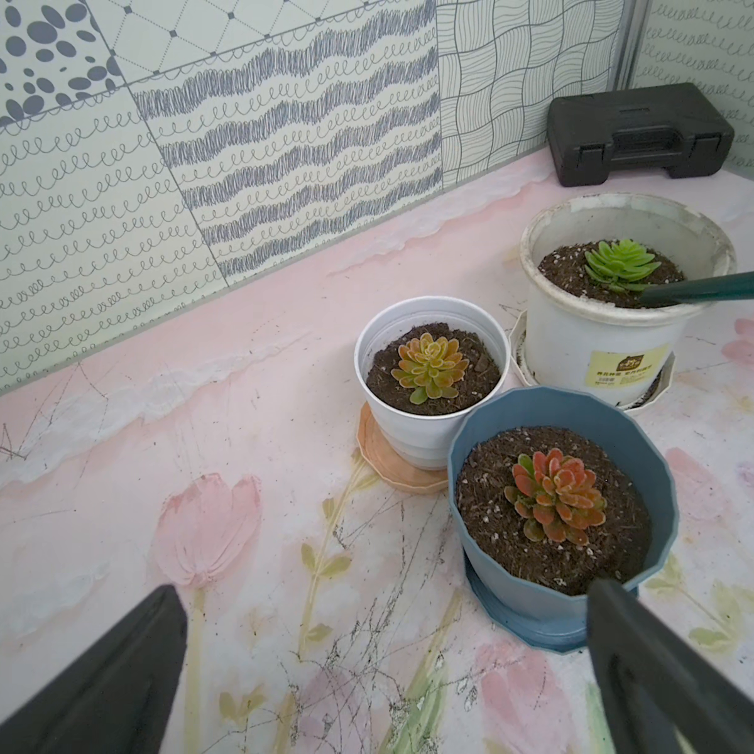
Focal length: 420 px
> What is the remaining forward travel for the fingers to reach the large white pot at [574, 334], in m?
Still 0.274 meters.
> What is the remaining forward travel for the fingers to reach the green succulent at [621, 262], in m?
Still 0.315 meters.
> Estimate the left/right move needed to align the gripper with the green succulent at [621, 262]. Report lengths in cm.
Roughly 21.1 centimeters to the right.
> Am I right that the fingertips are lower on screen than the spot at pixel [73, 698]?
No.
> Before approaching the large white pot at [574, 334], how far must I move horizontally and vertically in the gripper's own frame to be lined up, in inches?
You'd move 6.4 inches to the right and 2.1 inches down.
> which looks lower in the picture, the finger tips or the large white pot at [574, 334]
The finger tips are lower in the picture.
